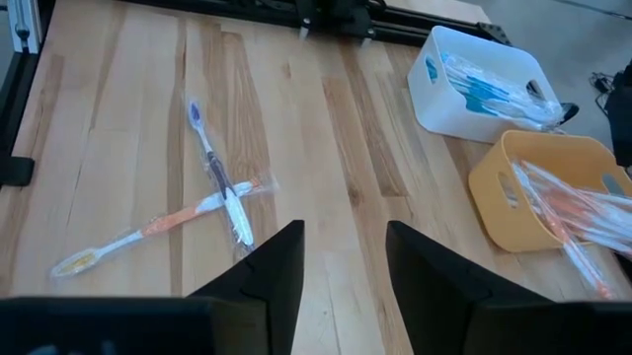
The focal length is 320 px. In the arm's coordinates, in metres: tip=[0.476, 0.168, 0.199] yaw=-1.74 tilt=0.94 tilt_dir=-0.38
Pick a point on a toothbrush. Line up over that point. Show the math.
Toothbrush: at (86, 257)
Spot straight below the gripper: (263, 320)
Gap right in the image ~ -0.151 m
Gap up in the image ~ 0.041 m
Image right, in the arm's axes = (cos(yaw), sin(yaw)) = (cos(-1.74), sin(-1.74)) = (-0.168, -0.986)
Image up, in the arm's axes = (-sin(yaw), cos(yaw)) = (0.986, -0.168)
Move = gap right * image right + gap up * image up = -0.151 * (-0.168, -0.986) + 0.041 * (0.986, -0.168) = (0.066, 0.142) m
New position = tip + move = (0.476, 0.168) + (0.066, 0.142) = (0.542, 0.310) m
Distance to move = sqrt(0.066**2 + 0.142**2) = 0.157 m
Lined up before moving (within 0.02 m)? 0.157 >= 0.02, so no
